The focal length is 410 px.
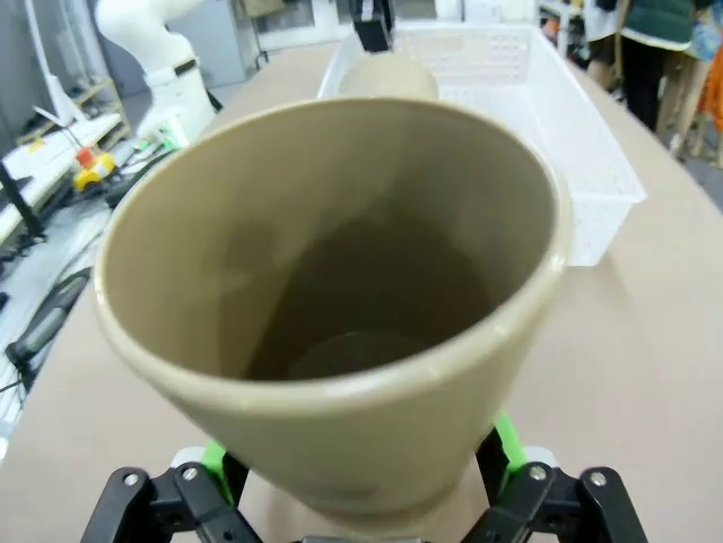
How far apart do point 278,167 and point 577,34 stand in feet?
9.412

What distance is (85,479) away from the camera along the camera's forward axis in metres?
0.184

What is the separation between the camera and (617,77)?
1.586 metres

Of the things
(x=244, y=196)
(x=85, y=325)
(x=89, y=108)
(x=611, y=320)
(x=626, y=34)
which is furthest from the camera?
(x=89, y=108)

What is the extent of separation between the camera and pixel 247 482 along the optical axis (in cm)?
18.3

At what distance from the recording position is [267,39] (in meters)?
3.324

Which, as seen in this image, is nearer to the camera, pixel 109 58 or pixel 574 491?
pixel 574 491

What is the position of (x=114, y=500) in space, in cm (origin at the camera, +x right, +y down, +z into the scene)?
(-5.6, 4.8, 7.1)

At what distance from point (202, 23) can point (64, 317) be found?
3578 millimetres

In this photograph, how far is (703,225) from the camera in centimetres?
27.3

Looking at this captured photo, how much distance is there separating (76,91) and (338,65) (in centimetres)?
320.1

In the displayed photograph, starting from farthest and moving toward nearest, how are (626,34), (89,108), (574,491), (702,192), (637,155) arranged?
(89,108) > (626,34) > (637,155) > (702,192) > (574,491)

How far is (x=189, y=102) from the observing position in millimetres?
714

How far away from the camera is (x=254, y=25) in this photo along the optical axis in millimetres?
3223

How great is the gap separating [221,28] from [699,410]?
12.780ft

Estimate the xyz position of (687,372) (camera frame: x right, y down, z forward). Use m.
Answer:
(0.196, 0.053, 0.188)

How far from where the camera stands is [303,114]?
104 millimetres

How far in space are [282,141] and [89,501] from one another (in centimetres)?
22.2

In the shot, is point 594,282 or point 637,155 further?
point 637,155

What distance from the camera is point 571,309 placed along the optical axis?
23.4 centimetres

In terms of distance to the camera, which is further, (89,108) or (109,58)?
(109,58)

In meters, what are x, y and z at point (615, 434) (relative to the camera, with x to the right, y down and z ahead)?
(0.130, 0.077, 0.174)

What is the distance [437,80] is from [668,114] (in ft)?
6.298
